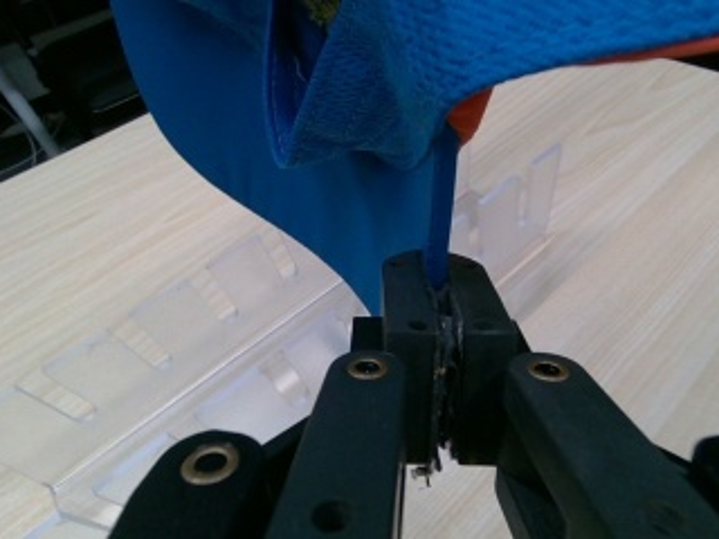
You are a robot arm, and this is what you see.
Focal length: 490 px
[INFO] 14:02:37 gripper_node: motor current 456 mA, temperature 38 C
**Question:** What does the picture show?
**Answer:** A black gripper pinches the edge of a blue fabric item above a pale wood-look table.

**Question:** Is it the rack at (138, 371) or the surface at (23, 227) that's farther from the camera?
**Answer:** Out of the rack at (138, 371) and the surface at (23, 227), the one further from the camera is the surface at (23, 227).

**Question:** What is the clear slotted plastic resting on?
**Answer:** A light wood-grain table.

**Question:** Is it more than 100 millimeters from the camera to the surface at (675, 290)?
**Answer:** Yes

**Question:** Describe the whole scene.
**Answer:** A black gripper reaches in from the bottom and holds a piece of blue fabric with a bit of orange. Behind it, a clear plastic piece with rectangular slots sits on a light wood-grain table. The area beyond the table at the upper left is dark.

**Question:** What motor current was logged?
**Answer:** The logged motor current was 456 mA.

